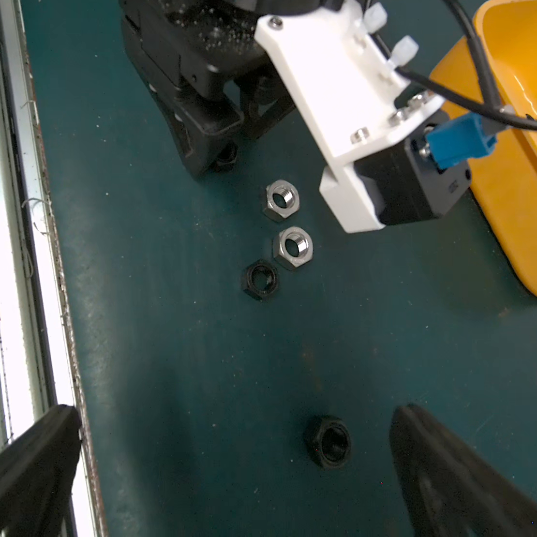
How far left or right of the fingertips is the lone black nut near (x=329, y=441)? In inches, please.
2.3 inches to the right, approximately.
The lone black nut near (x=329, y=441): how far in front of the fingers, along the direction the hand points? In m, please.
About 0.061 metres, forward only.
